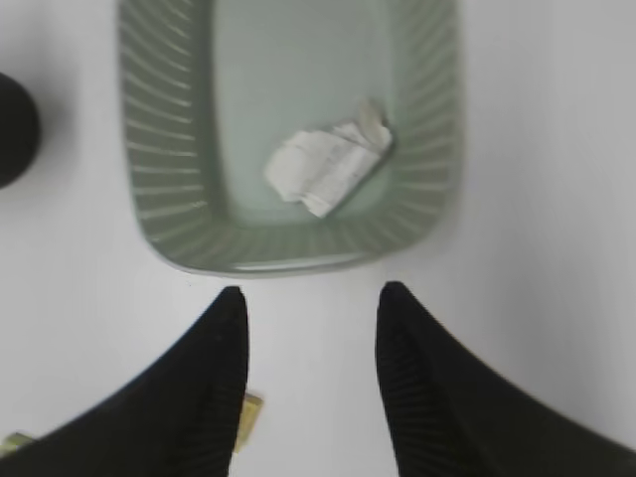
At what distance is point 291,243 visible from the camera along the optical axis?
27.7 cm

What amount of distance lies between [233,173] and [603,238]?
0.233 metres

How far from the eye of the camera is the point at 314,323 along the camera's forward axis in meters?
0.308

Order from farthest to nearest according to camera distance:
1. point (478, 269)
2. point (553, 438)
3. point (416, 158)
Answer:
point (478, 269) → point (416, 158) → point (553, 438)

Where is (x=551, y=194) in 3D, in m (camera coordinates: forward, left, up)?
(0.303, -0.143, 0.016)

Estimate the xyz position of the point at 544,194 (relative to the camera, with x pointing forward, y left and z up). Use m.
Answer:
(0.303, -0.138, 0.016)

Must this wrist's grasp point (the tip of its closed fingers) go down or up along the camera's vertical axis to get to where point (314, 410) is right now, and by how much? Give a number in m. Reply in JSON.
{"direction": "down", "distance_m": 0.096}

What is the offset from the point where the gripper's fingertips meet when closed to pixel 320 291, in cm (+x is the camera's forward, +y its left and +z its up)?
(18.6, -0.1, -2.0)

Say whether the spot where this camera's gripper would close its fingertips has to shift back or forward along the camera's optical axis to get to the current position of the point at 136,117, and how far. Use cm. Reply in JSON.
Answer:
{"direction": "forward", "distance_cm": 10.8}

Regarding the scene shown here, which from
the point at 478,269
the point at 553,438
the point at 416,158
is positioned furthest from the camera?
the point at 478,269

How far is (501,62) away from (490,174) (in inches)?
2.69

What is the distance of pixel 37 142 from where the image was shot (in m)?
0.302

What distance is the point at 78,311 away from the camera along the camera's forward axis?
0.307 m

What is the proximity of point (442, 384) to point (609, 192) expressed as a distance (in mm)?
280

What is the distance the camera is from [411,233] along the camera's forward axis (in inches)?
9.59

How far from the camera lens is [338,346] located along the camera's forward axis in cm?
30.9

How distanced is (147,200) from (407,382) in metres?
0.172

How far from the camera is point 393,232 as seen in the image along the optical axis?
26.2 centimetres

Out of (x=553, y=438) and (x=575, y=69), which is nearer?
(x=553, y=438)

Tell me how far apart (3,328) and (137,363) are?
8.6 cm

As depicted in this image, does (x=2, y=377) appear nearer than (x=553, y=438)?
No

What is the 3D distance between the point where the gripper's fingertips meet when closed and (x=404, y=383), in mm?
32

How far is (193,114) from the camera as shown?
289 mm

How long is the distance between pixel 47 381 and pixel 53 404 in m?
0.016

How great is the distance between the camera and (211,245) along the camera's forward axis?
262mm

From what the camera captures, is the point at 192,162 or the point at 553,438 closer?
the point at 553,438

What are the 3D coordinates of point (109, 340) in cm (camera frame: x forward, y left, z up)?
(30.8, 13.2, -7.5)
